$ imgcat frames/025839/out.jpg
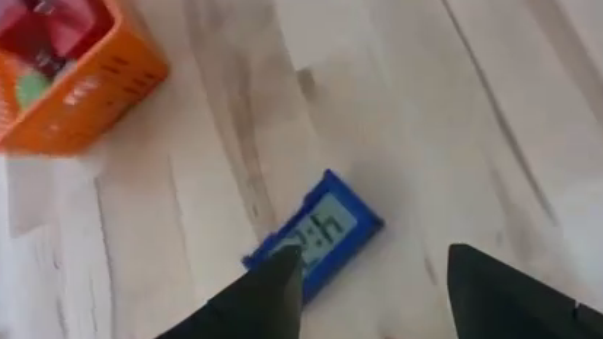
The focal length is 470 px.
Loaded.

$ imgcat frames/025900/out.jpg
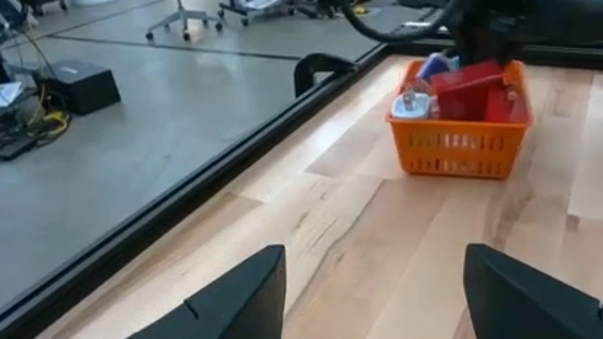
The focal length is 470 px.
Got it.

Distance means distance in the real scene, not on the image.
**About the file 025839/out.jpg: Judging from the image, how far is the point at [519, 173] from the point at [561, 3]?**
Just about 3.3 inches.

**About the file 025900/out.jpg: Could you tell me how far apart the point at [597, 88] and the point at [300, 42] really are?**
They're about 130.9 inches apart.

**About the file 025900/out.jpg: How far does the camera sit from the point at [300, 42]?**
The depth is 145.7 inches.

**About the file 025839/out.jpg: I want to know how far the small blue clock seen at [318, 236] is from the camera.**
Somewhere near 8.5 inches.

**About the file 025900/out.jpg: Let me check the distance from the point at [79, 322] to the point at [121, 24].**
Close to 201.5 inches.

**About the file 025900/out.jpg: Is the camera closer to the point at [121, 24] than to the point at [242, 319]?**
No.

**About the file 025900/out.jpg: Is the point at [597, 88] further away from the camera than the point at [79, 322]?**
Yes.

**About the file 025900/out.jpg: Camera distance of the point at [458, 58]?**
It's 16.6 inches away.

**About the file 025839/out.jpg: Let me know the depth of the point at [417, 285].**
About 8.0 inches.

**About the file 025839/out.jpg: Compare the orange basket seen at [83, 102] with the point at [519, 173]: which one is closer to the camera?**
It looks like the point at [519, 173] is nearer.

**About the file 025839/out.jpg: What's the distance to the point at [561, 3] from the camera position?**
I'd say 8.2 inches.

